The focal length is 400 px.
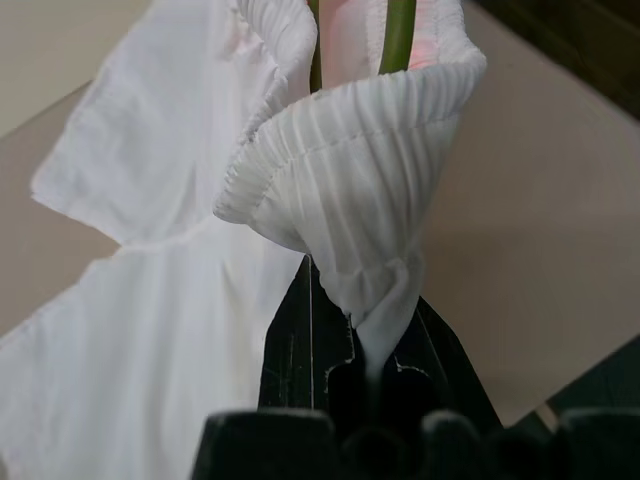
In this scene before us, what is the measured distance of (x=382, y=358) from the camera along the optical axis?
0.060 m

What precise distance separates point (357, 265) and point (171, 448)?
196 mm

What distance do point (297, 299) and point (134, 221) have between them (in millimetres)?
228

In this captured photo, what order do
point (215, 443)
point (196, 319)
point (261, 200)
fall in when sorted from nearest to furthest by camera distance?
point (215, 443)
point (261, 200)
point (196, 319)

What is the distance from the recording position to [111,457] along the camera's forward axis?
21.0 centimetres

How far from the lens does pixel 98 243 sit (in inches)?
10.31

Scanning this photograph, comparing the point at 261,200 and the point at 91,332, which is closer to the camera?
the point at 261,200

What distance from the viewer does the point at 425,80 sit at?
5.6 centimetres

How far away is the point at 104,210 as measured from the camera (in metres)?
0.264

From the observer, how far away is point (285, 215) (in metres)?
0.068

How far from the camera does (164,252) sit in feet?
0.819

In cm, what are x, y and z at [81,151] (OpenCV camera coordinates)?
(-16.5, -5.9, 27.4)

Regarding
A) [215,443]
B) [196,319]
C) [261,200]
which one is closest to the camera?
[215,443]

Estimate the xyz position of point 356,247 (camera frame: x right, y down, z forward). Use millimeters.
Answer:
(6, 2, 61)

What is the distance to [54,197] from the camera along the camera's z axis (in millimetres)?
271

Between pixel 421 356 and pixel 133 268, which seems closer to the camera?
pixel 421 356

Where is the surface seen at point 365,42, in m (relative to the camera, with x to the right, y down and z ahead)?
(0.010, -0.041, 0.083)

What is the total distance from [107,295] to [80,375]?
48 mm

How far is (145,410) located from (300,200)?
0.203m

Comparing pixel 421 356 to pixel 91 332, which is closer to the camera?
pixel 421 356

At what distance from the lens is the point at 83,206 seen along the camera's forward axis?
0.266 m

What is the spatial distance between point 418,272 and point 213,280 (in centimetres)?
18.4

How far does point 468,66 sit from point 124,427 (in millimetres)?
238
